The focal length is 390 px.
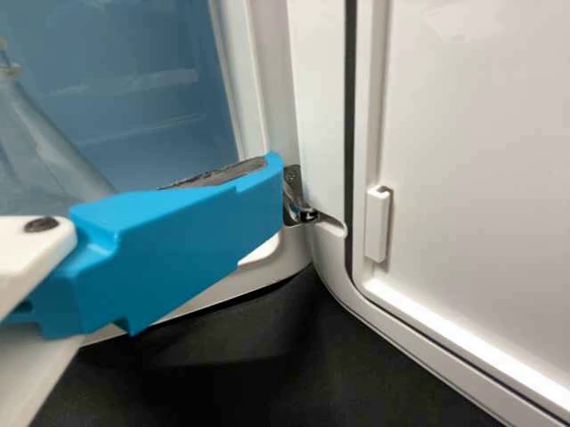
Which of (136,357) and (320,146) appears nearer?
(320,146)

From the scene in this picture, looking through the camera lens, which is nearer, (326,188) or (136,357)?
(326,188)

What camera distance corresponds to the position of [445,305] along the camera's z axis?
5.91 inches

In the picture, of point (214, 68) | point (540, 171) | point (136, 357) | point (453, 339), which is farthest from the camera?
point (214, 68)

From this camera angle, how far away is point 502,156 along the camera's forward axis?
10.9 centimetres

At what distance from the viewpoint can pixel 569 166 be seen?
0.097m

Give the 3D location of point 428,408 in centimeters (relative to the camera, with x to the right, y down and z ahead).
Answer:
(6.0, 8.0, 16.0)

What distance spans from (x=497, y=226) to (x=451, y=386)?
0.271ft

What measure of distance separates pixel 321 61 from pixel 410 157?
0.149 ft

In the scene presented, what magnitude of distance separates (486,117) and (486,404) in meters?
0.112

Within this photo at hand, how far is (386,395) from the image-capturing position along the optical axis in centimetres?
16.7

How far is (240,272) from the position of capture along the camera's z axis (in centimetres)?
21.2

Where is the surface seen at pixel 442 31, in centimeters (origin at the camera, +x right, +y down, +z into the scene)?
(4.4, -5.0, 10.6)

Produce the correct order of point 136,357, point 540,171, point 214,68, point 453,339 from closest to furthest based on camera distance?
point 540,171 < point 453,339 < point 136,357 < point 214,68

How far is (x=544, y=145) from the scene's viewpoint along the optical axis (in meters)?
0.100

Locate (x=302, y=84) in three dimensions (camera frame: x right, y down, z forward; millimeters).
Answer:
(8, -50, 150)

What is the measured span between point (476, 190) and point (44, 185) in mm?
162

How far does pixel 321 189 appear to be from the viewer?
16.9 cm

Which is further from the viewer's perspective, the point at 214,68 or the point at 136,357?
the point at 214,68

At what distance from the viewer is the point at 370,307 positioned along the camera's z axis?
0.180 metres

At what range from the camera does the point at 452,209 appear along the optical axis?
0.129 meters

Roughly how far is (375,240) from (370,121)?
1.94 inches

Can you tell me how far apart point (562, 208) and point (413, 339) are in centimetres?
8.6
